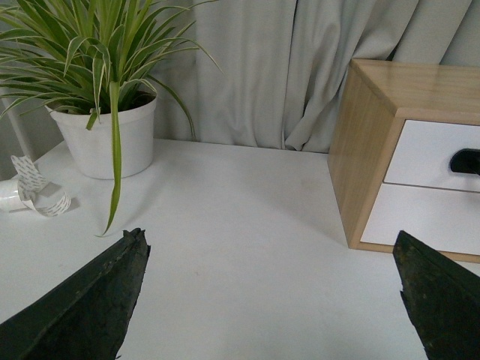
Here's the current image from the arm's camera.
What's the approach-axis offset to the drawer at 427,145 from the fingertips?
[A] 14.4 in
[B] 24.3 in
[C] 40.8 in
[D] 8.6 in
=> D
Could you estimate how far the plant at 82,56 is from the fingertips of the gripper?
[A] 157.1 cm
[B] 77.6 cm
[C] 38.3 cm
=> C
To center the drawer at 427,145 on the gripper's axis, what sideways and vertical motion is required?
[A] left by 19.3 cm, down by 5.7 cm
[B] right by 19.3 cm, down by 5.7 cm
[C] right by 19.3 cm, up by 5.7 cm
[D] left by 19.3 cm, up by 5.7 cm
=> B
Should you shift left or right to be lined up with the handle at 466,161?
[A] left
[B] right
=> B
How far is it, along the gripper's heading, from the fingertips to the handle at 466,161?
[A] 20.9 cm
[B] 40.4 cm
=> A
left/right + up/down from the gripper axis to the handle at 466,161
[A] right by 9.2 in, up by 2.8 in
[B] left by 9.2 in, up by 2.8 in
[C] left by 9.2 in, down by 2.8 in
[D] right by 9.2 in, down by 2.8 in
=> D
